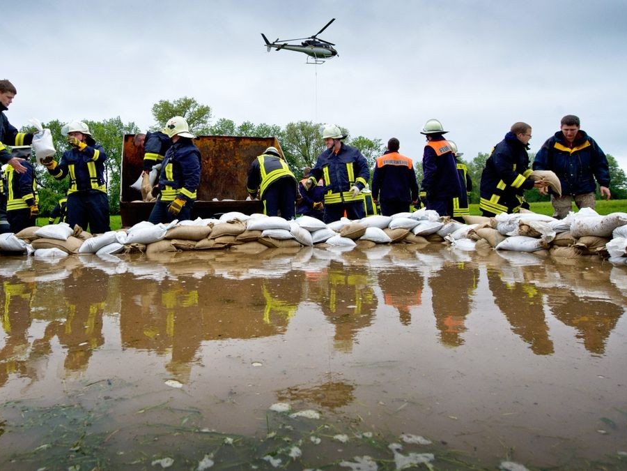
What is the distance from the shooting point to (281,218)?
5264mm

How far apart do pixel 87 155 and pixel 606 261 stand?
17.1ft

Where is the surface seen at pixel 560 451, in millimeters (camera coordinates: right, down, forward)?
(486, 427, 1102)

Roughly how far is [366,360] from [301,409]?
39cm

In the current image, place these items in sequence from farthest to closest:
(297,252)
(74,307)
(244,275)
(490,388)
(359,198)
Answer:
(359,198) > (297,252) > (244,275) > (74,307) > (490,388)

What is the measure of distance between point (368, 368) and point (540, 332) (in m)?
0.75

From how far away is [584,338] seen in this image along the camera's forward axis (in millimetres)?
1874

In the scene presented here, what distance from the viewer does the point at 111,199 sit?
22328 millimetres

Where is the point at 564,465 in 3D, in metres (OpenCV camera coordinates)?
(0.47, 0.43, 1.05)

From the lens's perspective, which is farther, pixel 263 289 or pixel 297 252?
pixel 297 252

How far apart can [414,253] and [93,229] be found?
12.6 ft

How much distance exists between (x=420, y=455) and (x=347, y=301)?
56.2 inches

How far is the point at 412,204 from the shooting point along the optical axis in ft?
24.8

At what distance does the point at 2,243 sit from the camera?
468cm

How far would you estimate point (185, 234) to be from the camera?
4991mm

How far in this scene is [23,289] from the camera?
9.42 feet

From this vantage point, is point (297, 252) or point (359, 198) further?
point (359, 198)

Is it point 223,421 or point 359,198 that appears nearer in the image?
point 223,421

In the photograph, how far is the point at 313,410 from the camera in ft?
4.13

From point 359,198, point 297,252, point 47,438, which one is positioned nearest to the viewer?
point 47,438

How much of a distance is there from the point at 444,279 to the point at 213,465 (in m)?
2.37

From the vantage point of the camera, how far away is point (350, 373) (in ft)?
4.91

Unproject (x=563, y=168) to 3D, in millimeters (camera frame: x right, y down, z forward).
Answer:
(2831, -762, 6352)
